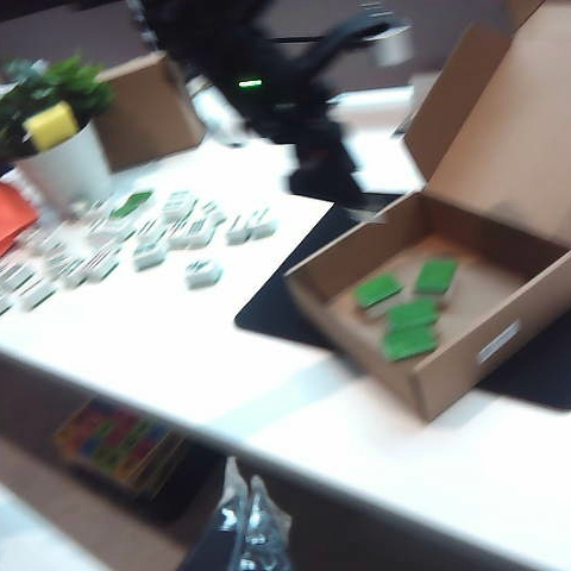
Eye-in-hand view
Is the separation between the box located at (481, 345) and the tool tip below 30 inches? Yep
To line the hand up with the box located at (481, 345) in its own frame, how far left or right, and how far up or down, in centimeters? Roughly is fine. It's 15 centimeters right and 18 centimeters down in the gripper's frame.
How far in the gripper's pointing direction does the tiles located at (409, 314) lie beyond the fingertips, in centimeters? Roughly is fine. That'd be 35 centimeters.
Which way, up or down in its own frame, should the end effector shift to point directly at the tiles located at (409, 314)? It's down in the gripper's frame.
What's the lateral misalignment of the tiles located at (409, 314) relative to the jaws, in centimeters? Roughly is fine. I'd say 11 centimeters right.
